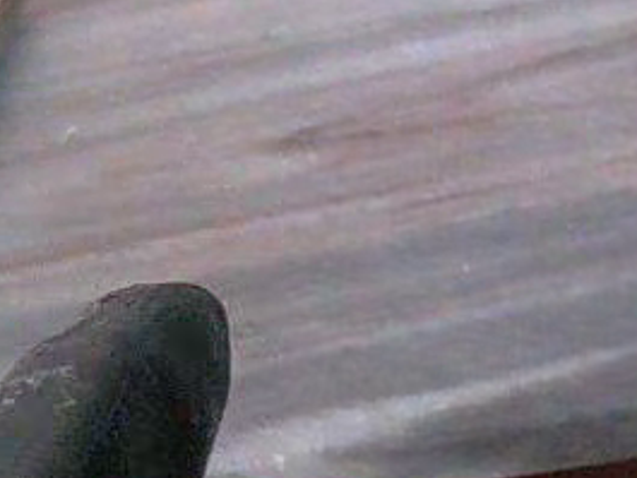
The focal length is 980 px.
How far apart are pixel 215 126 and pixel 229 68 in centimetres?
3.8

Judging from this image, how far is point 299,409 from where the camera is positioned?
6.96 inches

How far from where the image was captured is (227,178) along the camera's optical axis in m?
0.252

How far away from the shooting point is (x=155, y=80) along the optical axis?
1.021 feet

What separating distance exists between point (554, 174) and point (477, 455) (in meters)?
0.085

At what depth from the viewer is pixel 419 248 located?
212 mm

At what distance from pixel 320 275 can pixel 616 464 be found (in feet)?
0.245

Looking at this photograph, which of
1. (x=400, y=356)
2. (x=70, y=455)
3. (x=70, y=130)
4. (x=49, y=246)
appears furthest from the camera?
(x=70, y=130)

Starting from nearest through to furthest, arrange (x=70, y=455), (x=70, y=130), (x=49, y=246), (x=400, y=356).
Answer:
(x=70, y=455) → (x=400, y=356) → (x=49, y=246) → (x=70, y=130)

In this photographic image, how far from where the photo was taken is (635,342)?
0.176m

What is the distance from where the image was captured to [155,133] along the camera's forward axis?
28.0 centimetres

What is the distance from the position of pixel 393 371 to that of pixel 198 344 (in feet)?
0.298

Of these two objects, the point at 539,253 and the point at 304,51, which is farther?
the point at 304,51

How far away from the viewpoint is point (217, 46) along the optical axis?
1.070ft

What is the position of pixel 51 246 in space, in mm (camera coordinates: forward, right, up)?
(240, -62, -2)

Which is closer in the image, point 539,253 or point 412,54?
point 539,253

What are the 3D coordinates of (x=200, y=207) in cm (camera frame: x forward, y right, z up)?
(24.3, -2.8, 0.7)

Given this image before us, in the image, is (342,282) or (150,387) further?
(342,282)

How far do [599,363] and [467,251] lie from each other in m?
0.045

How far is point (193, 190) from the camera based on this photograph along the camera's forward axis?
0.822 feet

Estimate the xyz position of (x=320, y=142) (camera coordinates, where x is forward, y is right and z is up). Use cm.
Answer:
(26.0, 0.1, 2.5)

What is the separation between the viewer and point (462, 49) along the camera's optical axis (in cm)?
29.5

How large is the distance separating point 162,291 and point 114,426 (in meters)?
0.025
